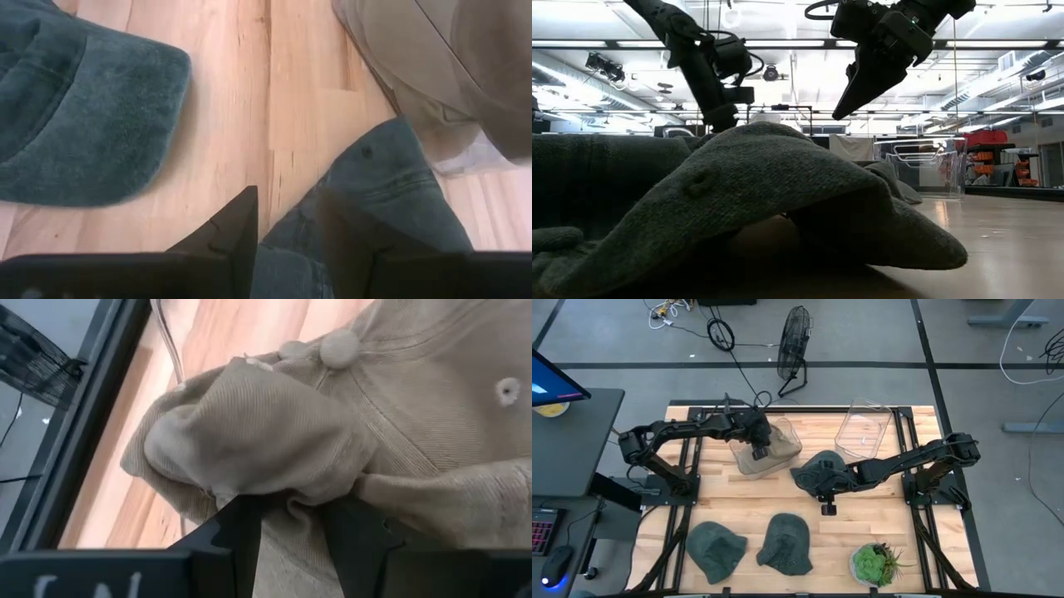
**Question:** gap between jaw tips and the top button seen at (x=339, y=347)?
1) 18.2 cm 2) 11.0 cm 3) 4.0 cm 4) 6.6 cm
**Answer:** 4

